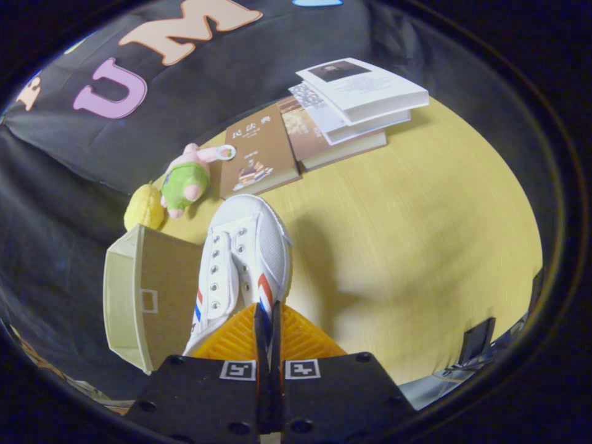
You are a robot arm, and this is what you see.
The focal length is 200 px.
The wooden table seen at (426,246): less than 47 cm from camera? Reply YES or NO.
Answer: YES.
Ranking the yellow plush seen at (145,208) and the white book seen at (364,92) by distance from the camera, which comes out farther?
Answer: yellow plush
Could you check if the beige storage box seen at (145,302) is closer to the camera than 10 cm? Reply YES or NO.
Answer: NO.
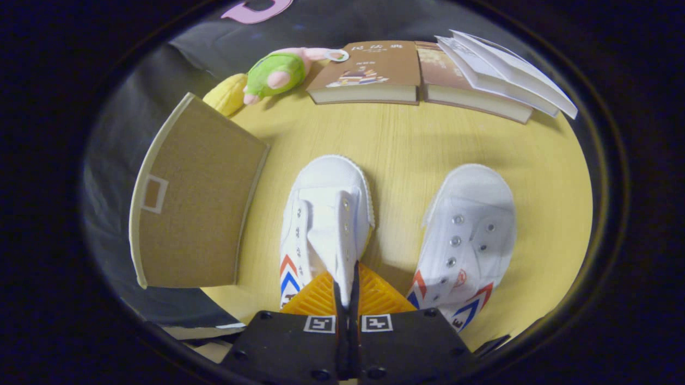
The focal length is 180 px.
The counter seen at (399,138): less than 49 cm from camera? Reply YES or NO.
Answer: YES.
Ranking the plush toy seen at (276,73) and the storage box seen at (194,198) by distance from the camera, which comes out farther?
Answer: plush toy
Could you check if point (245,279) is closer to the camera than 10 cm? Reply YES or NO.
Answer: NO.
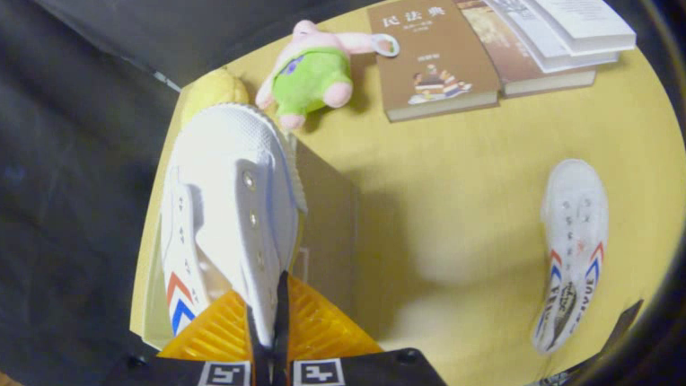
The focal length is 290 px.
The yellow table seen at (461,213): less than 20 cm from camera? Reply YES or NO.
Answer: NO.
Ranking point (48,164) and the plush toy seen at (313,74) by distance from the camera, which comes out farther?
Answer: point (48,164)
Could you check if point (400,337) is closer to the camera than 20 cm? Reply YES or NO.
Answer: NO.
